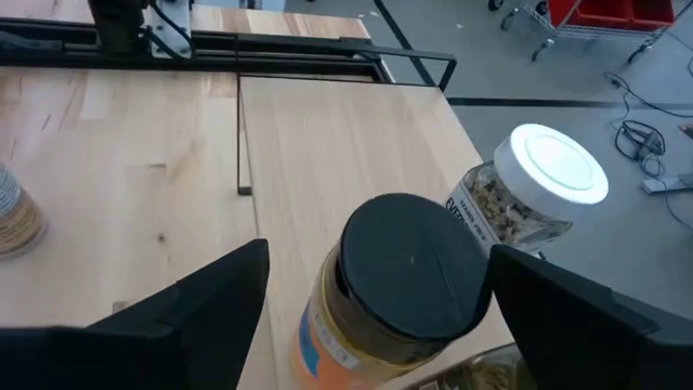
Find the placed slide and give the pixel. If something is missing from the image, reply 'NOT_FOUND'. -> NOT_FOUND
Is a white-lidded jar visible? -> yes
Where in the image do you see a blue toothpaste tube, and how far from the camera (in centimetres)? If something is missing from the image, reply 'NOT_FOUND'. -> NOT_FOUND
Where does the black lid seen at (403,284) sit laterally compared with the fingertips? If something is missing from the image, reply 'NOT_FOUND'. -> right 0.4 cm
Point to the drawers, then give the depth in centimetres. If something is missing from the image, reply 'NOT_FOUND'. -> NOT_FOUND
